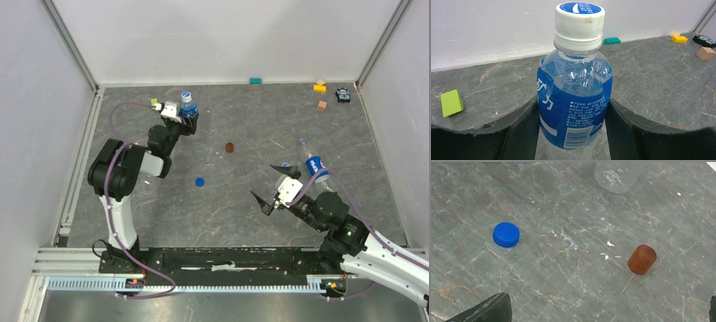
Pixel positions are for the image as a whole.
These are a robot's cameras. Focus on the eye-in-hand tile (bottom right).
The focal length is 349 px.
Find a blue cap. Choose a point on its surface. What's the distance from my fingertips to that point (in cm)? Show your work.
Where the fingertips would meet: at (609, 299), depth ≈ 15.0 cm
Blue cap: at (506, 233), depth ≈ 40.5 cm
Ahead = object depth - fingertip depth = 40.5 - 15.0 = 25.5 cm
Right of the fingertips ≈ -12.4 cm
Down from the fingertips ≈ -4.8 cm
Distance = √(ahead² + right² + down²) = √(25.5² + (-12.4)² + (-4.8)²) = 28.8 cm
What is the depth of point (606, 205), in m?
0.518
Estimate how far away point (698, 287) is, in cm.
49.1
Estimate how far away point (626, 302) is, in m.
0.427
